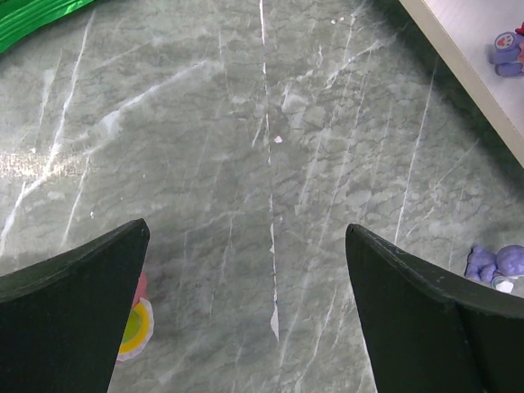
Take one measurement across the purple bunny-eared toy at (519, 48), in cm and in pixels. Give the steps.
Physical size ~ 3.5 cm
Edges: (519, 28), (519, 76)
Apparent size = 76 - 28 = 48 px
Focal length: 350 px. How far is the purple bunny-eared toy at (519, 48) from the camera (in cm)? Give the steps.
Distance = focal length * physical size / apparent size = 350 * 3.5 / 48 = 25.5 cm
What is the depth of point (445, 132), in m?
0.355
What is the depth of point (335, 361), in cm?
28.7
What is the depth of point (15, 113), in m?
0.206
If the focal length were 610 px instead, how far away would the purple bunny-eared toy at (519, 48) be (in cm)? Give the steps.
Distance = focal length * physical size / apparent size = 610 * 3.5 / 48 = 44.5 cm
